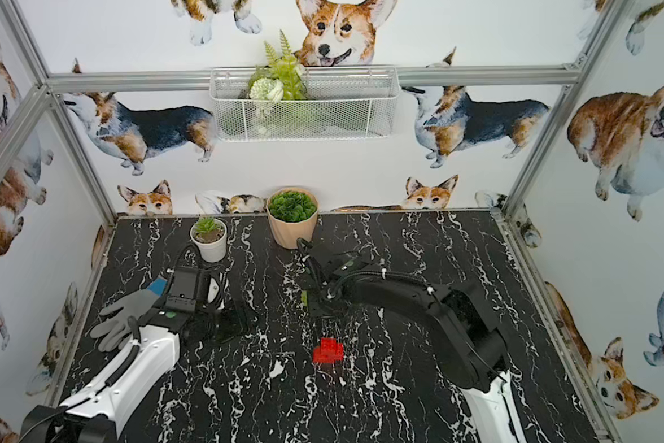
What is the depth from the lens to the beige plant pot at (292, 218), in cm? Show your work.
True span ≈ 13.1 cm
Edge pixels: (266, 218), (317, 218)
Span in the image = 317 − 266 = 51 px
Focal length ≈ 420 px
Depth = focal length × true span ÷ span in the image = 420 × 13.1 ÷ 51 = 107.9 cm
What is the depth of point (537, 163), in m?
1.123
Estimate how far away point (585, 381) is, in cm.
96.4
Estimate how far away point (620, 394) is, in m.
0.884
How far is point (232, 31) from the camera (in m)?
0.891
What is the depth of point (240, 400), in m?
0.893
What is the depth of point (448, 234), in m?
1.201
